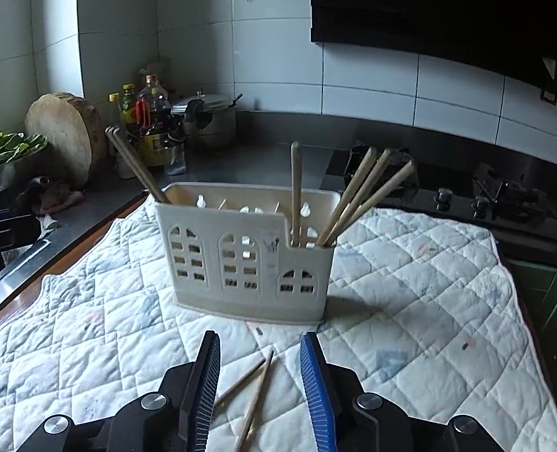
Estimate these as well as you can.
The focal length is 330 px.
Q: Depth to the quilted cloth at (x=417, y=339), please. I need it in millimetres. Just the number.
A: 347
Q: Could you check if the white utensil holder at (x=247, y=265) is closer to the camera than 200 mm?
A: No.
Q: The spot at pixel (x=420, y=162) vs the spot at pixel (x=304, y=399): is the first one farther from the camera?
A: Yes.
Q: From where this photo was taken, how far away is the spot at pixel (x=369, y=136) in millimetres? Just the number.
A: 1087
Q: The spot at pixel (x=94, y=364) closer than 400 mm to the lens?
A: Yes.
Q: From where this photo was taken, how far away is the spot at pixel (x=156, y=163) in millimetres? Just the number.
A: 908
